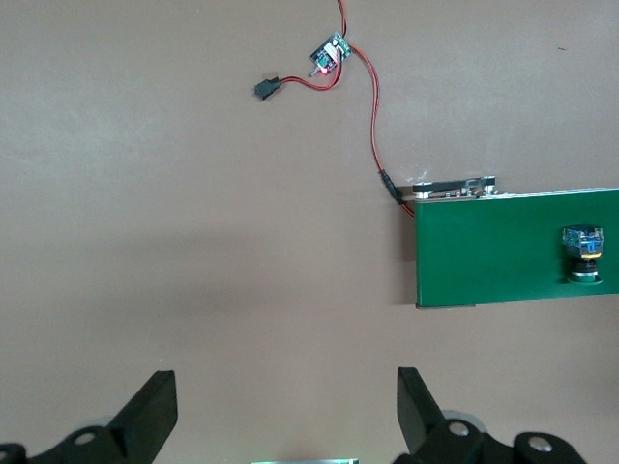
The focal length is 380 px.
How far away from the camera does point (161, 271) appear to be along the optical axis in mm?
598

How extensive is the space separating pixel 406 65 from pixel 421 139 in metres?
0.107

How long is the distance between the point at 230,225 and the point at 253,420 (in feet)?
1.127

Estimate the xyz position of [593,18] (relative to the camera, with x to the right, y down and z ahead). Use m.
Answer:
(0.388, -0.301, 0.516)

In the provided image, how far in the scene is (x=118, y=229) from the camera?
585 millimetres

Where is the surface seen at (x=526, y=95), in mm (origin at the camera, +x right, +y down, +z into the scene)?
(310, -204, 538)

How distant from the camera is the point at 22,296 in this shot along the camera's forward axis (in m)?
0.607

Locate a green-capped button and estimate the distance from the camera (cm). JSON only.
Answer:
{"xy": [583, 253], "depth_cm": 48.9}

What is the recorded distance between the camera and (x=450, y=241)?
20.19 inches

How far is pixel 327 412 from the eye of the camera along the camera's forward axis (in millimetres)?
643

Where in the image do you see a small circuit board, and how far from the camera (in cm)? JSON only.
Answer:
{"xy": [327, 55], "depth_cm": 52.4}

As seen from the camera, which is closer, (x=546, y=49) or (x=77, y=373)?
(x=546, y=49)

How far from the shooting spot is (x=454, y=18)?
0.518 meters

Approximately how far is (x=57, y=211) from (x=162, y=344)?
269 millimetres

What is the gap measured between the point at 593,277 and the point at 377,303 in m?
0.298

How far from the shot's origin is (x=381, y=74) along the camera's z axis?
53.5 cm

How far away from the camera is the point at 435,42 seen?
52.5cm

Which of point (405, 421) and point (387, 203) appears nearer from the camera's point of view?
point (405, 421)
